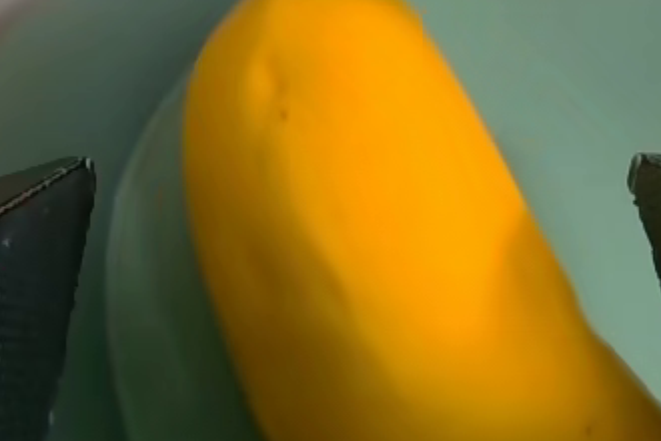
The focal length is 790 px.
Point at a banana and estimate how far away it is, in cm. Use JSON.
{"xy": [423, 289], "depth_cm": 8.2}
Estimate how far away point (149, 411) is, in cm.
9.8
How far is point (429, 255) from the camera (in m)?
0.084
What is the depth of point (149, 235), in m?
0.109
